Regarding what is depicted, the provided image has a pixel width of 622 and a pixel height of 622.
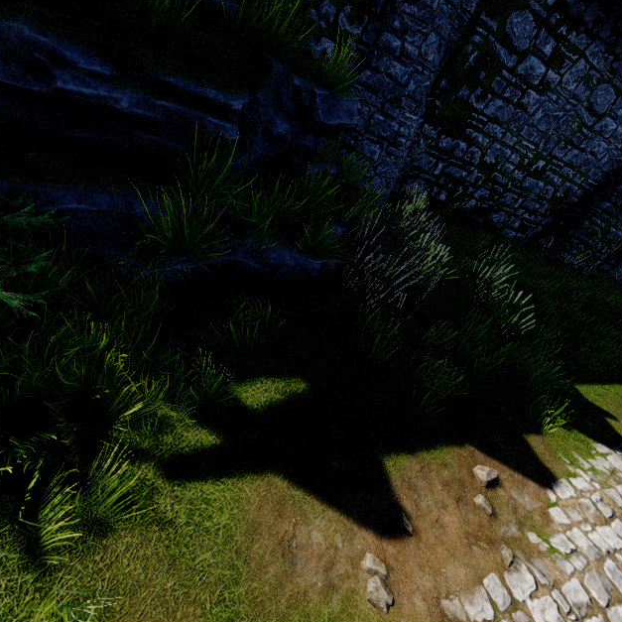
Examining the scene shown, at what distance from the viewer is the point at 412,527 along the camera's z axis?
3.35 metres

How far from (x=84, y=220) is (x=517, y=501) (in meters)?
6.46

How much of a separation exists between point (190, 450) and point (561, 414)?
268 inches

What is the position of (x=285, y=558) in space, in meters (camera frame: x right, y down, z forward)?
(-0.23, 2.18, 2.80)

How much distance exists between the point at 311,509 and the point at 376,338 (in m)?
2.74

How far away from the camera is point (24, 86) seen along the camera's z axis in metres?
3.18

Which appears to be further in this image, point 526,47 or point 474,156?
point 474,156

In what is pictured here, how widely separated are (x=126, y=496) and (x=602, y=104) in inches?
694

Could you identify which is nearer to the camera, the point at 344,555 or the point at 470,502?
the point at 344,555

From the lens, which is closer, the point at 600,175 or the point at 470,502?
the point at 470,502

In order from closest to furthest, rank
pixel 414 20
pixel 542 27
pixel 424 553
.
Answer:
pixel 424 553
pixel 414 20
pixel 542 27

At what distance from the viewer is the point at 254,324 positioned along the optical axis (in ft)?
14.1

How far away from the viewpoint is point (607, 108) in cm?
1178

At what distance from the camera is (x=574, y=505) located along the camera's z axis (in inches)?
177

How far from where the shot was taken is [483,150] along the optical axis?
11.8m

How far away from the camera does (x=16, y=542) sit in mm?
2131

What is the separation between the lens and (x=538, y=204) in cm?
1450

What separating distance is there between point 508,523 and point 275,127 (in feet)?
20.8

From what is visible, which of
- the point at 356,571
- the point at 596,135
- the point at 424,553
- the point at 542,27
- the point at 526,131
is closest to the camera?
the point at 356,571

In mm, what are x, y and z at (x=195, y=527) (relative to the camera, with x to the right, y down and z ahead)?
(-973, 1827, 2677)

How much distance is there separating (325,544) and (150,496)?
65.5 inches

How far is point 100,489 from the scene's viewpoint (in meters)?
2.57

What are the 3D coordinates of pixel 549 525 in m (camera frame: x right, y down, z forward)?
(3.08, 2.77, 4.11)
